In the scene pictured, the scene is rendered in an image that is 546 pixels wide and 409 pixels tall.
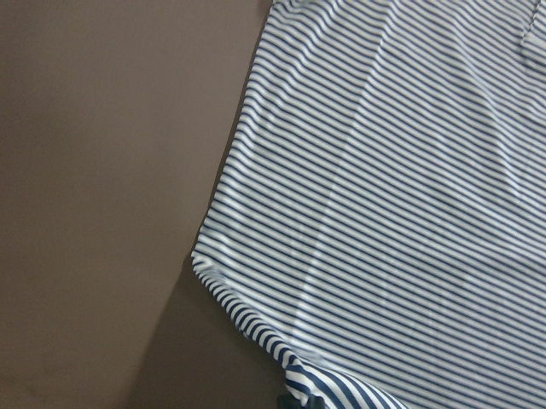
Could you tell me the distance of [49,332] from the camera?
0.245 metres

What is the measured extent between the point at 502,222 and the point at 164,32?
33.1 cm

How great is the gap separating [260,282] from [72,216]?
134 mm

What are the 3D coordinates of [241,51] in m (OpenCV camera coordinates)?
(-0.023, -0.114, 0.292)

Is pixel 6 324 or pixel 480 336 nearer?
pixel 6 324

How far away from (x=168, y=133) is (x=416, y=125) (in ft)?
0.720

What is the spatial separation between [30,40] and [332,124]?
223 millimetres

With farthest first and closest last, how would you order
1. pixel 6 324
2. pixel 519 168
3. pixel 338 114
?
pixel 519 168 > pixel 338 114 > pixel 6 324

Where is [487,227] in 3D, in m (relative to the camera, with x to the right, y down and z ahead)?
(0.195, 0.019, 0.360)

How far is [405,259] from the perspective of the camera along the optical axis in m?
0.334

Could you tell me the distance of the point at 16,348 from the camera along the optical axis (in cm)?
24.0

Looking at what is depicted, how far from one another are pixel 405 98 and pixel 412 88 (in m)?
0.015

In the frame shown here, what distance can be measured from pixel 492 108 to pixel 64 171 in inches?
14.90

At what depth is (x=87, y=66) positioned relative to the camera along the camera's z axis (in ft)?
0.862

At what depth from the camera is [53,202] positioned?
0.251 meters

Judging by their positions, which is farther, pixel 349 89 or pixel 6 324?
pixel 349 89

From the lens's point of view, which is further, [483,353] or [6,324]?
[483,353]

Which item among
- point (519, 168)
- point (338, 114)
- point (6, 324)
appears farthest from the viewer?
point (519, 168)

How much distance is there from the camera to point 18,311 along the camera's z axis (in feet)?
0.794

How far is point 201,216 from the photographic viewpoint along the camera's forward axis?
27.4cm

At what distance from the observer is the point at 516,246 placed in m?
0.362

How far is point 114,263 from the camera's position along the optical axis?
0.256 m

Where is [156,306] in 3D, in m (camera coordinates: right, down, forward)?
(-0.076, 0.065, 0.260)
